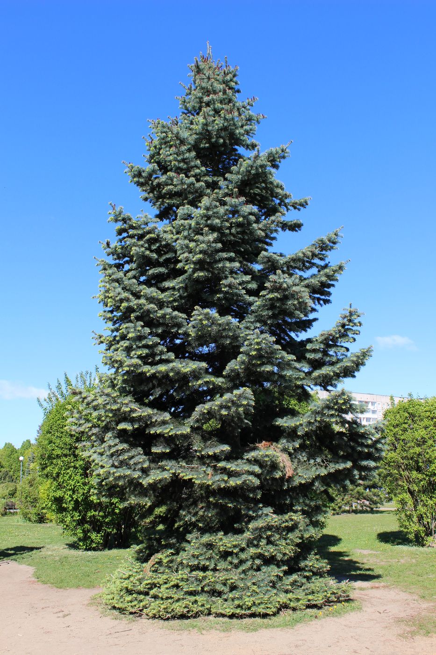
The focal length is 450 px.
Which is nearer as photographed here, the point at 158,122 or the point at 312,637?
the point at 312,637

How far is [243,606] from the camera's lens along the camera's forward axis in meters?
6.81

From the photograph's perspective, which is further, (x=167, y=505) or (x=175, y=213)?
(x=175, y=213)

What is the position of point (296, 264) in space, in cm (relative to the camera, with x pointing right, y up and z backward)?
(155, 125, -894)

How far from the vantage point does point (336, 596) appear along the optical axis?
7477 millimetres

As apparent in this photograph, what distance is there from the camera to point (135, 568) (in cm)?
754

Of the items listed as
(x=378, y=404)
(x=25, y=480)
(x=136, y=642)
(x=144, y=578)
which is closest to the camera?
(x=136, y=642)

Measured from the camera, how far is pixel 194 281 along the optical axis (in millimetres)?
8352

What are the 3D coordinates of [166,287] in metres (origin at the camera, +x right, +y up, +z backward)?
(-1.03, 0.79, -9.01)

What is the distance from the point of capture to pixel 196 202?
31.2 feet

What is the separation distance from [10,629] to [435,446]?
11.2 meters

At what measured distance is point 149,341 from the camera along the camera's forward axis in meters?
7.45

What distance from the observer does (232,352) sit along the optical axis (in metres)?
8.45

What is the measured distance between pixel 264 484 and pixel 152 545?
2.38m

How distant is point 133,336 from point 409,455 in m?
9.49

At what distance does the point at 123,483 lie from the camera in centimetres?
731

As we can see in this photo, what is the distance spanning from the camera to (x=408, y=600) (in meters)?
7.78

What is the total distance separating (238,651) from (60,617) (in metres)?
3.18

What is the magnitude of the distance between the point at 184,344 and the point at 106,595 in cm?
453

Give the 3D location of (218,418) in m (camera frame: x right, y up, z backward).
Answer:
(0.02, -1.50, -7.44)

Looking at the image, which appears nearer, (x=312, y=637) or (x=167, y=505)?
(x=312, y=637)

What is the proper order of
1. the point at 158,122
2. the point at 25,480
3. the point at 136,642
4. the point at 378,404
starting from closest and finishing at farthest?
the point at 136,642
the point at 158,122
the point at 25,480
the point at 378,404

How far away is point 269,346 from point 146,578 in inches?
166
